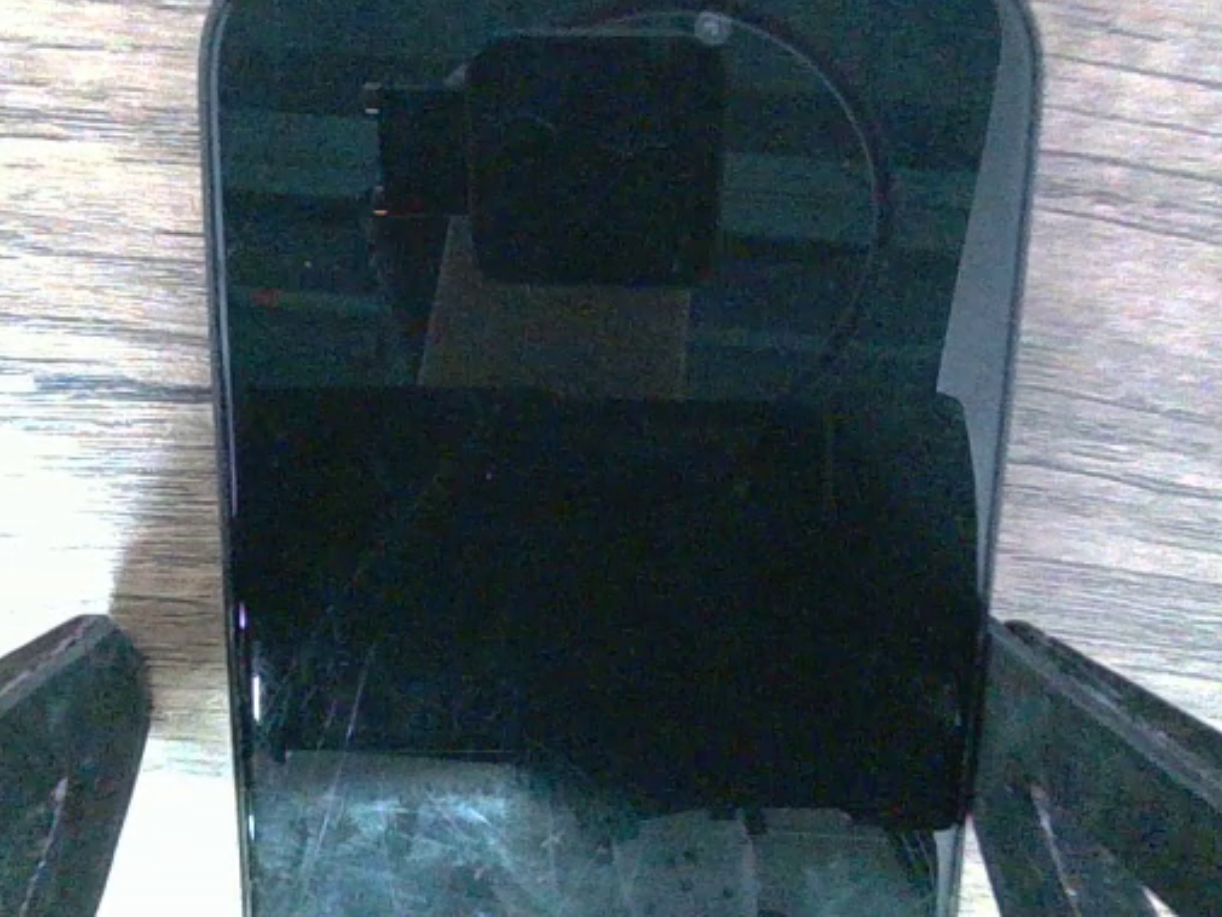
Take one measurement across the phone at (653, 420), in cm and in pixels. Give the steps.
Real span ≈ 7.1 cm
Edge pixels: (218, 420), (1005, 420)
Apparent span = 1005 − 218 = 787 px
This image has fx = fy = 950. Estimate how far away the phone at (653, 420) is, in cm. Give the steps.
Distance from the camera = focal length × real span ÷ apparent span = 950 × 7.1 ÷ 787 = 8.6 cm
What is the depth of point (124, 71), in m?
0.088
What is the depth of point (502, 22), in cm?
8.1
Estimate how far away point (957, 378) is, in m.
0.085
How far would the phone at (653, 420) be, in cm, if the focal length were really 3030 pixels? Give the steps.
Distance from the camera = focal length × real span ÷ apparent span = 3030 × 7.1 ÷ 787 = 27.3 cm
